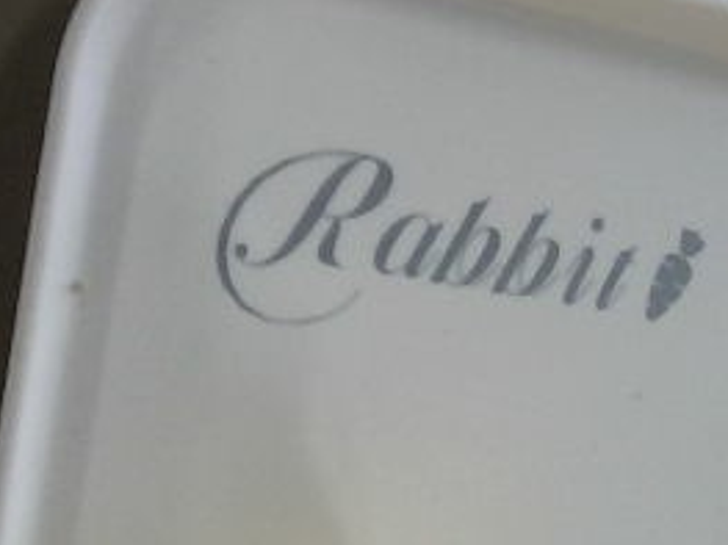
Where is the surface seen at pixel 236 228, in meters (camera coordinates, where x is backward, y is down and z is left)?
(-0.192, -0.007, 0.019)

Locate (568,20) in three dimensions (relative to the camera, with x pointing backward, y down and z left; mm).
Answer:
(-213, -41, -34)

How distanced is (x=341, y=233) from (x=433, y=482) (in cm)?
4.3

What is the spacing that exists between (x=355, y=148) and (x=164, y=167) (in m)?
0.03

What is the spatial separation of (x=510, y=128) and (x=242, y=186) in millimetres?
47

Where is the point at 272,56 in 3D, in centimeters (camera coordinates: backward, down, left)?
(-19.3, -3.2, 1.4)

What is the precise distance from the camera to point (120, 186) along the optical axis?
185mm

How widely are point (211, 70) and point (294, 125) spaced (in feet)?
0.05

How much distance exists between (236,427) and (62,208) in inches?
1.66

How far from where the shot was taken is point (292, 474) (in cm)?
19.8

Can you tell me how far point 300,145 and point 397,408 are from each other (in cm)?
4.5

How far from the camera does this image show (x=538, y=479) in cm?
21.6

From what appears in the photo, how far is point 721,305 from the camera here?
230mm

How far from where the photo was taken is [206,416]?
19.2 centimetres

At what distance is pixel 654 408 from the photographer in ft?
0.74

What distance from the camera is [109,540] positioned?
0.614ft

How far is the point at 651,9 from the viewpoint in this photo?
21.7 cm

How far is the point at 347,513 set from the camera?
0.663 feet
